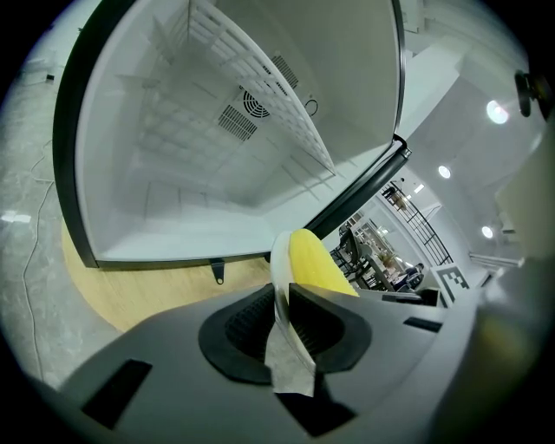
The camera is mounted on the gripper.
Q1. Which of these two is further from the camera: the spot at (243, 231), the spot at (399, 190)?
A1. the spot at (399, 190)

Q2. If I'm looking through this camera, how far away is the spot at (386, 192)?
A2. 4.579 m

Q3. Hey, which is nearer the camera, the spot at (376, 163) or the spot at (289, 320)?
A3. the spot at (289, 320)

